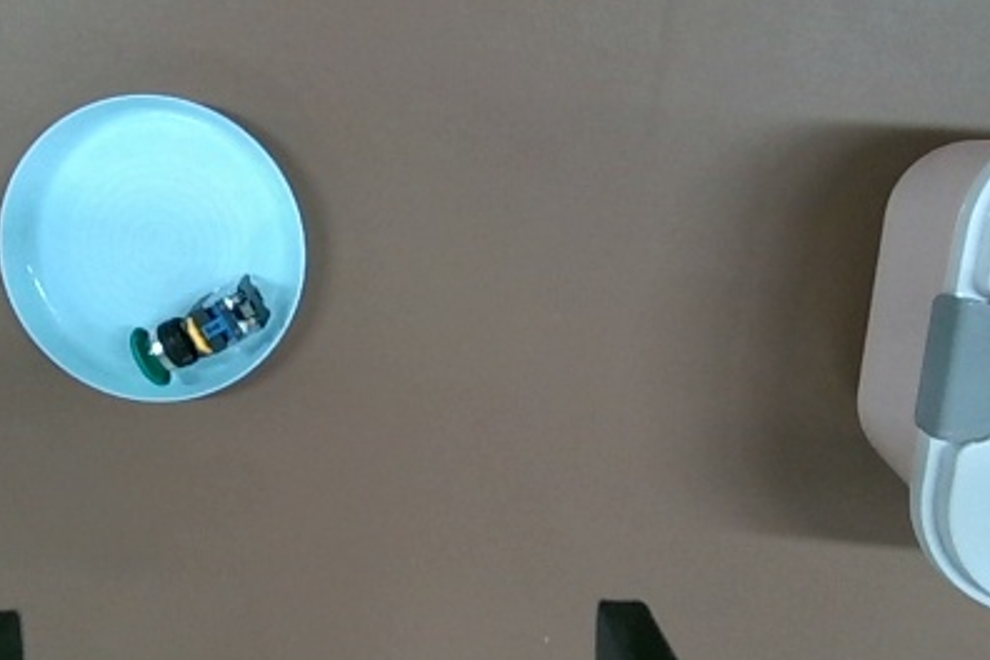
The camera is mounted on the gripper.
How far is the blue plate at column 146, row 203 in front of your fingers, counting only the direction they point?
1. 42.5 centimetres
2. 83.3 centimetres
1. 42.5 centimetres

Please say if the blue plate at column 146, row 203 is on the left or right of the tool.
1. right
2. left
2. left

